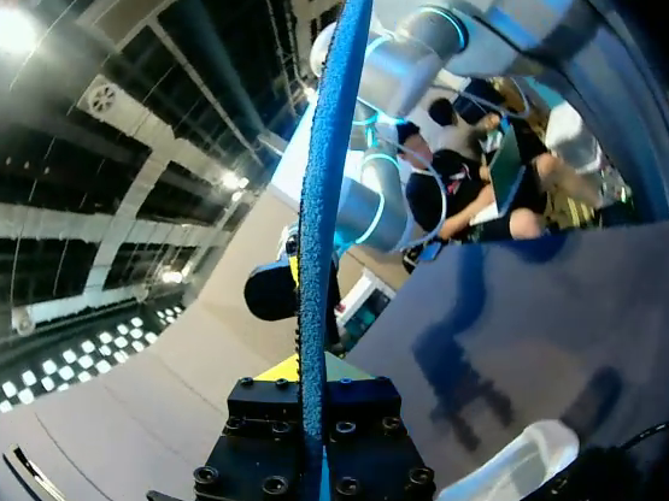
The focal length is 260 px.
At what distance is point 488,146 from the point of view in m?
1.727

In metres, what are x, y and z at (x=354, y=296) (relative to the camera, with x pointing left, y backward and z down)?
(-0.154, -1.867, 0.343)

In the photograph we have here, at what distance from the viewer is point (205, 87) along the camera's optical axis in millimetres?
4329

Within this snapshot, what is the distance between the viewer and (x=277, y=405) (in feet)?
0.222

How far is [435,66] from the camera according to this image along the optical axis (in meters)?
0.307

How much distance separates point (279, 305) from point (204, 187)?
23.546 feet

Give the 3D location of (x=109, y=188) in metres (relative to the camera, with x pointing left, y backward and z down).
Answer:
(4.715, -3.697, -1.372)

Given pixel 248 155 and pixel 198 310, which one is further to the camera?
pixel 248 155

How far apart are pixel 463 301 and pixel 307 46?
8.219m

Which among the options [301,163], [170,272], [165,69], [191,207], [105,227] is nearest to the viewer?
[301,163]

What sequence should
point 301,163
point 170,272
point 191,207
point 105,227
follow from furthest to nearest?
point 170,272 → point 191,207 → point 105,227 → point 301,163

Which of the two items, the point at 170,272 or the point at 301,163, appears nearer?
the point at 301,163

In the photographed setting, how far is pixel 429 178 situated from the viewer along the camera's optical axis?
1299mm

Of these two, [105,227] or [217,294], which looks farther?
[105,227]

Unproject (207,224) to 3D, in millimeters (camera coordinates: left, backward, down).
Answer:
(3864, -7125, -817)

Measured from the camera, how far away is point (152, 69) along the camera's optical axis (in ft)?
10.133

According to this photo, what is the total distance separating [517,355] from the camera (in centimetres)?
30.8

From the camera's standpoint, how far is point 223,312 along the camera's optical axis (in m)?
2.424

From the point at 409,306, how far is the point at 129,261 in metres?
7.049

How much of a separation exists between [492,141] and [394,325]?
6.086ft

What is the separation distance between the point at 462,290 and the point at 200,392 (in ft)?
7.789

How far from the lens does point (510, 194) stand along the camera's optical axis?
0.929m

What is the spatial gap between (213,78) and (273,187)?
4.480 metres
